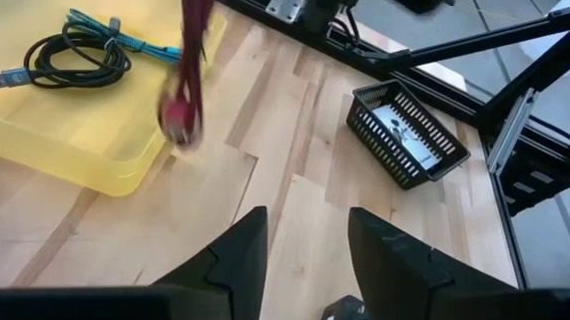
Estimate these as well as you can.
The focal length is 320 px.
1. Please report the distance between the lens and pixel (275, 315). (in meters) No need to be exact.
Approximately 0.28 m.
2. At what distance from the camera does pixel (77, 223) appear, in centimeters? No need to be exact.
It's roughly 26 cm from the lens.
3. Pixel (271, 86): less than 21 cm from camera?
no
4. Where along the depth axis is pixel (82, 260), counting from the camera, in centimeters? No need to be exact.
It's 25 cm away.
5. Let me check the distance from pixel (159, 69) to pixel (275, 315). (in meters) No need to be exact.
0.31 m
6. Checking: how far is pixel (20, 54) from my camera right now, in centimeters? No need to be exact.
It's about 34 cm away.
